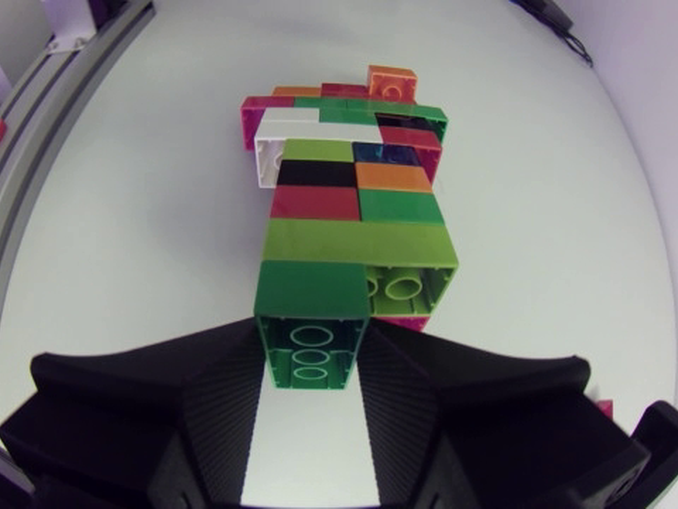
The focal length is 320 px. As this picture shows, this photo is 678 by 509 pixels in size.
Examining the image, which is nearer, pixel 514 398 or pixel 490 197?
pixel 514 398

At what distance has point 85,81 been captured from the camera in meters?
0.180

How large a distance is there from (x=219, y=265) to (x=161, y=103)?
0.489 ft

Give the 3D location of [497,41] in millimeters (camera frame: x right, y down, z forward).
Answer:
(261, -331, 382)

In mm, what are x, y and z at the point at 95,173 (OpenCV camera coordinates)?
(-179, -58, 181)

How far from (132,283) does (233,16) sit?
0.970 ft

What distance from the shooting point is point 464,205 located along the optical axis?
0.244 metres

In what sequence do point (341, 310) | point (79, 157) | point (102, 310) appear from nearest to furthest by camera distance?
point (341, 310), point (102, 310), point (79, 157)

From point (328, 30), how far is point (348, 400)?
0.344 meters

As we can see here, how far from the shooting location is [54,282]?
152 mm

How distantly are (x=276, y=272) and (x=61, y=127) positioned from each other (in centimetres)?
24.2

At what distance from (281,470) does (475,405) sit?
6.45 inches

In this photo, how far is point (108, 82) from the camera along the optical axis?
0.207 m

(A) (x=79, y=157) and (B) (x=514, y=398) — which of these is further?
(A) (x=79, y=157)

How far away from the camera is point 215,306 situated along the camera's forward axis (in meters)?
0.178

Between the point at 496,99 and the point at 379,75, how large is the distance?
8.30 inches

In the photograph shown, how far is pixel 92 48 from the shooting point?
17.3 centimetres

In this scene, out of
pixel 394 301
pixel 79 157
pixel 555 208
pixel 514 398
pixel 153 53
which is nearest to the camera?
pixel 514 398

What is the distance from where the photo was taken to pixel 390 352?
0.073 meters

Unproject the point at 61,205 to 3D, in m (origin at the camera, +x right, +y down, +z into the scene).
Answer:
(-0.201, -0.033, 0.167)

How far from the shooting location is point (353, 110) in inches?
6.87

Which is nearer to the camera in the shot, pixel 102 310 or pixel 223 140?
pixel 102 310

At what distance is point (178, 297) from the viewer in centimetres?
17.4
